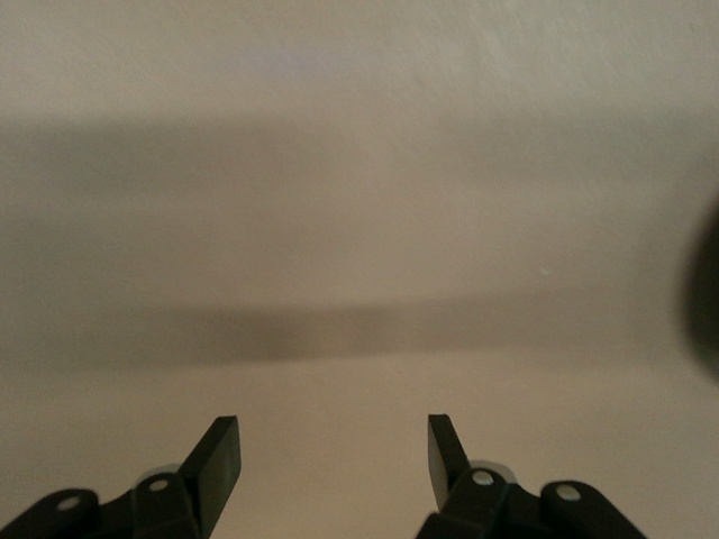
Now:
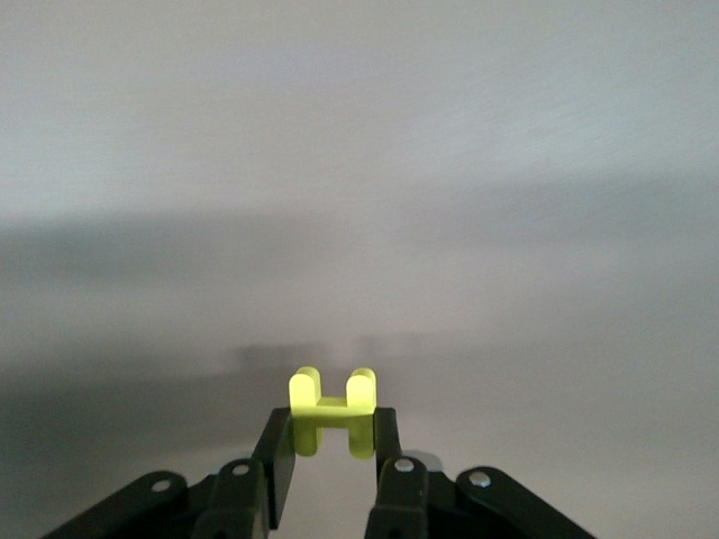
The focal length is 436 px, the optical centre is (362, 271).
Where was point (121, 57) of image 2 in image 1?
out of view
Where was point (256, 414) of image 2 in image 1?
[66, 211]
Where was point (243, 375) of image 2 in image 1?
[45, 167]
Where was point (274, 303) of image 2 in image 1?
[66, 85]
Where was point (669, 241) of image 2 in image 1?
[497, 42]
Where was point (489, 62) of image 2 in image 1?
out of view
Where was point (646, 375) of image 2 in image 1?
[470, 193]
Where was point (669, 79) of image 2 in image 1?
out of view
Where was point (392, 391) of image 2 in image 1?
[205, 193]
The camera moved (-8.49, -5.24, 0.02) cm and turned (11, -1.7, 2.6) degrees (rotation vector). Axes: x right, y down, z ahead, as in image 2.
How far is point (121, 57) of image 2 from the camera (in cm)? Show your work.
In image 1: out of view, so can't triangulate
Depth ≈ 17.9 cm
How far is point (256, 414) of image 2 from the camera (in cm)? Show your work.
In image 1: (66, 211)
Lens distortion: small
Without the rotation = (66, 211) rotated by (-11, 1.7, -2.6) degrees = (85, 308)
Parallax in x = 85 − 256 = -171 px
Pixels from centre = 85 − 362 = -277 px
Depth = (focal length × move right − pixels from centre × move ahead) ÷ parallax = (436 × (-8.49) − (-277) × 0.02) ÷ (-171) = (-3701.64 − (-5.54)) ÷ (-171) = -3696.1 ÷ (-171) = 21.6 cm
